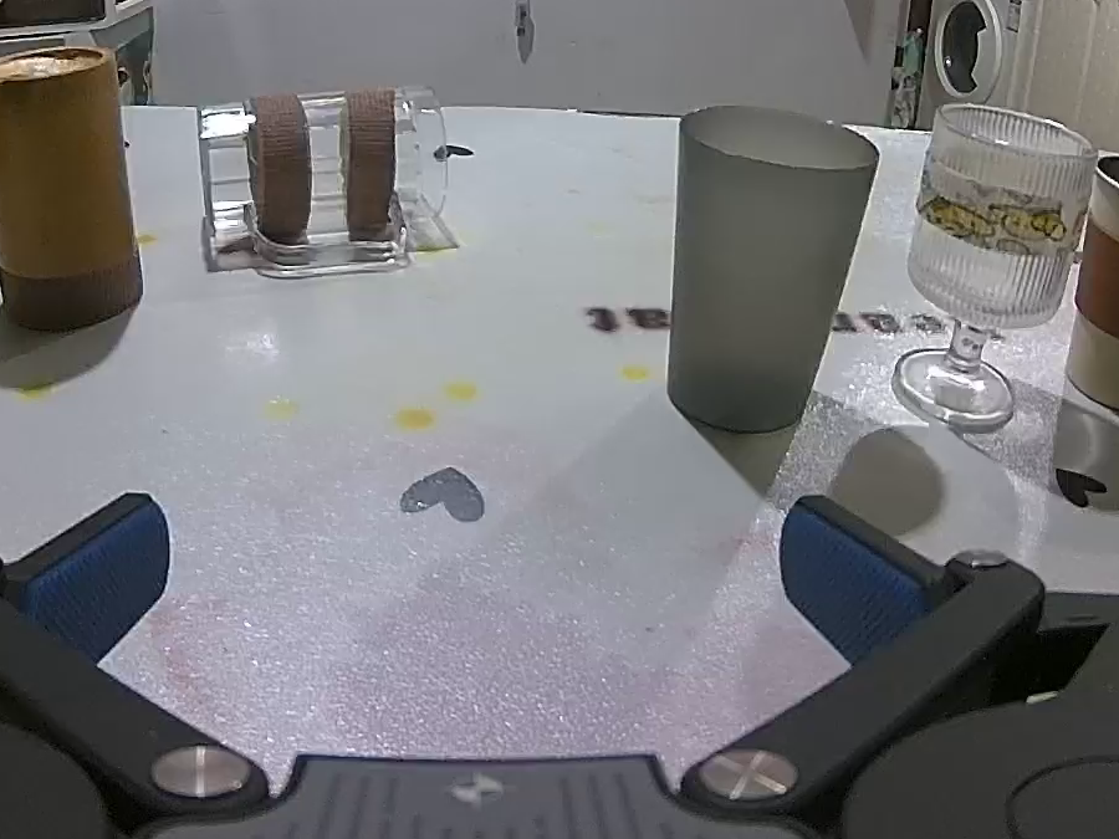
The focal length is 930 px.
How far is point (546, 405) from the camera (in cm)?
36.9
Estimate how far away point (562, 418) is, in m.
0.362
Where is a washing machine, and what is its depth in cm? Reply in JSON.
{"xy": [976, 44], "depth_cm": 275.6}
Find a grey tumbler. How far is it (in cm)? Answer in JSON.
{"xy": [770, 184], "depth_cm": 30.3}
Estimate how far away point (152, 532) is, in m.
0.128
